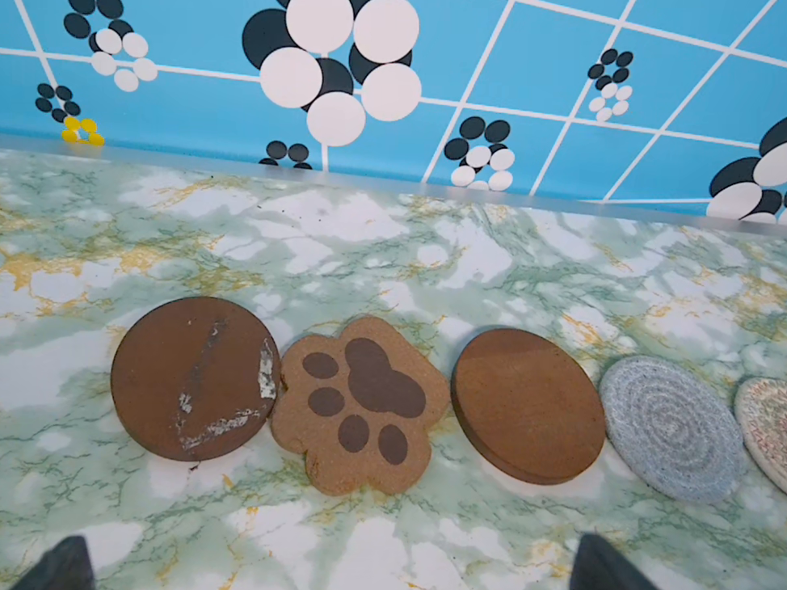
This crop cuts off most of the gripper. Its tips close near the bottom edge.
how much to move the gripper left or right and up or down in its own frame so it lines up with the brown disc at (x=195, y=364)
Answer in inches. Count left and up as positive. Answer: 3.4, -5.6
